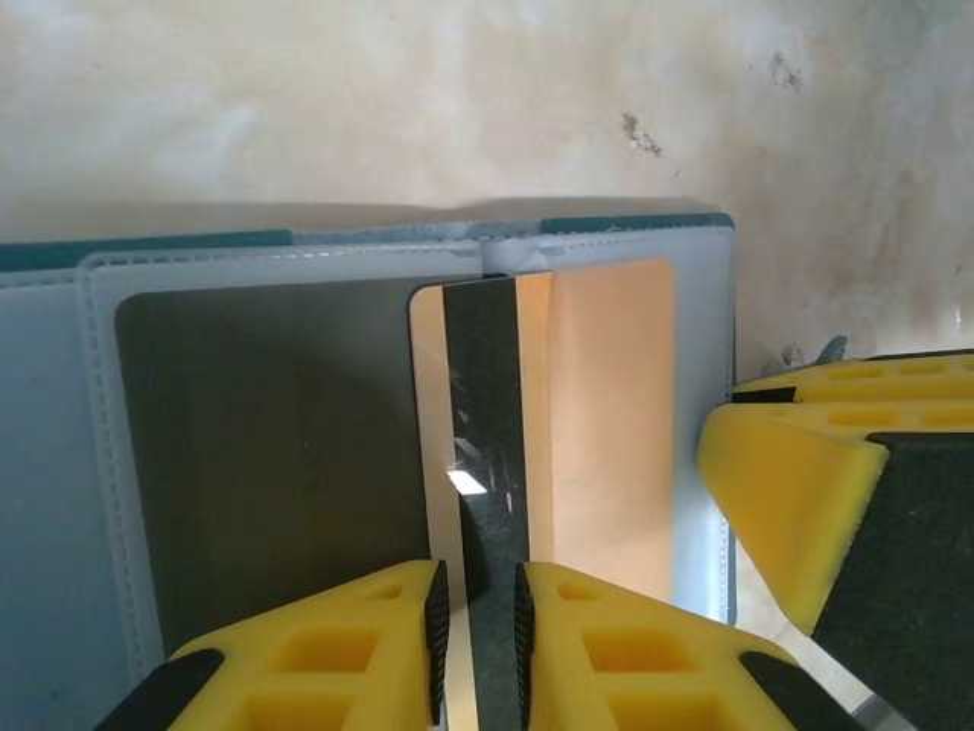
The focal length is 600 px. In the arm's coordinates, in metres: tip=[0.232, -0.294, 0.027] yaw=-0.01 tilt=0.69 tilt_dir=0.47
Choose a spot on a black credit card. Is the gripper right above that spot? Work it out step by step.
Black credit card: at (259, 442)
Spot straight below the gripper: (466, 578)
Gap right in the image: about -0.030 m
Gap up in the image: about 0.027 m
Image right, in the arm's axes = (cos(yaw), sin(yaw)) = (cos(-0.01), sin(-0.01)) = (1.000, -0.010)
Image up, in the arm's axes = (-sin(yaw), cos(yaw)) = (0.010, 1.000)
Move = gap right * image right + gap up * image up = -0.030 * (1.000, -0.010) + 0.027 * (0.010, 1.000) = (-0.030, 0.027) m
Goal = tip + move = (0.232, -0.294) + (-0.030, 0.027) = (0.202, -0.267) m
Length of the move = sqrt((-0.030)^2 + 0.027^2) = 0.040 m
Lined up (within 0.02 m)? 0.040 >= 0.02, so no
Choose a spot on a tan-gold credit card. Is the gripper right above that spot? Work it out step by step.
Tan-gold credit card: at (609, 411)
Spot straight below the gripper: (466, 578)
Gap right in the image: about 0.033 m
Gap up in the image: about 0.023 m
Image right, in the arm's axes = (cos(yaw), sin(yaw)) = (cos(-0.01), sin(-0.01)) = (1.000, -0.010)
Image up, in the arm's axes = (-sin(yaw), cos(yaw)) = (0.010, 1.000)
Move = gap right * image right + gap up * image up = 0.033 * (1.000, -0.010) + 0.023 * (0.010, 1.000) = (0.033, 0.023) m
Goal = tip + move = (0.232, -0.294) + (0.033, 0.023) = (0.265, -0.271) m
Length of the move = sqrt(0.033^2 + 0.023^2) = 0.040 m
Lined up (within 0.02 m)? 0.040 >= 0.02, so no
